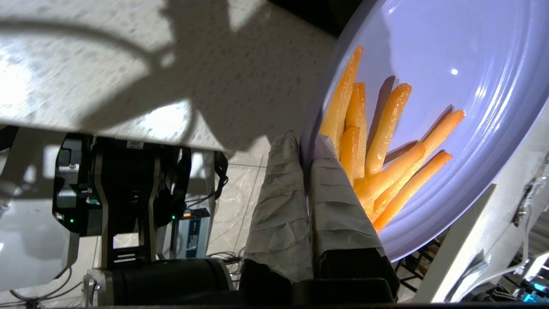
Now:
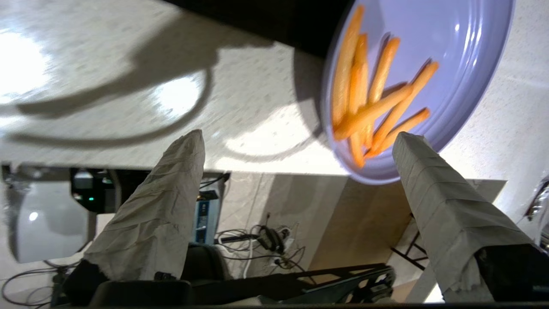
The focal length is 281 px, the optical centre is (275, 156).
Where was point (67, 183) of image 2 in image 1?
[50, 201]
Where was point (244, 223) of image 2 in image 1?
[233, 245]
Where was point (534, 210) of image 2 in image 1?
[519, 216]
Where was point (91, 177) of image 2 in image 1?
[74, 195]
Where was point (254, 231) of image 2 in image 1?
[242, 254]
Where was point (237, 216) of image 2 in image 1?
[225, 237]
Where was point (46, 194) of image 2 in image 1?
[26, 213]
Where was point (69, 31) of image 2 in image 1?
out of view
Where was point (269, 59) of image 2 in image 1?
[301, 43]
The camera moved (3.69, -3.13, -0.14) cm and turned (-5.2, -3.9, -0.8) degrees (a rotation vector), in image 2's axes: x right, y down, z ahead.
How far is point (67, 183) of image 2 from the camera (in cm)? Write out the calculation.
In image 1: (50, 201)
Lens distortion: small
With the camera's turn undone = (50, 201) rotated by (5.2, 3.9, 0.8) degrees = (81, 171)
Parallax in x = 81 − 67 = 14 px
Pixels from centre = 81 − 275 = -194 px
Depth = (focal length × move right − pixels from centre × move ahead) / parallax = (281 × 3.69 − (-194) × (-0.14)) / 14 = (1036.89 − 27.16) / 14 = 1009.73 / 14 = 72.1 cm
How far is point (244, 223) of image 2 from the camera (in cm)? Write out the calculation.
In image 1: (233, 245)
Lens distortion: small
With the camera's turn undone = (233, 245) rotated by (5.2, 3.9, 0.8) degrees = (252, 217)
Parallax in x = 252 − 244 = 8 px, too small to triangulate
Depth by eye ≈ 135.6 cm
